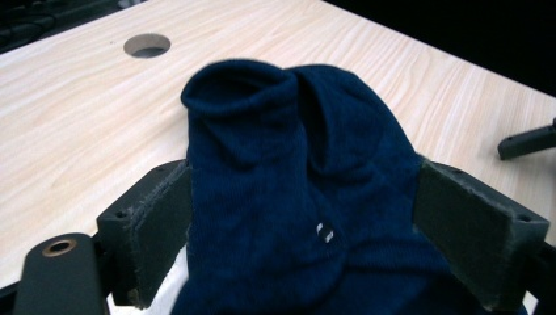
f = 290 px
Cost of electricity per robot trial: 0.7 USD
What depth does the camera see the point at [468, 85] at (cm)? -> 33.2 centimetres
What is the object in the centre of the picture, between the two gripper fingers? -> A piece of folded fabric.
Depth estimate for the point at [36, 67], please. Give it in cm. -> 27.6 centimetres
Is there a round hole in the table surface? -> Yes, there is a round hole in the table surface.
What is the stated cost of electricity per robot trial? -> The stated cost of electricity per robot trial is 0.7 USD.
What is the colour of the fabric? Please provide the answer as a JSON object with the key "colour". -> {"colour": "dark blue"}
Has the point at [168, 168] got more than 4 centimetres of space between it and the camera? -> yes
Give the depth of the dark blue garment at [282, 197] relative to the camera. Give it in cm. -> 19.1 centimetres
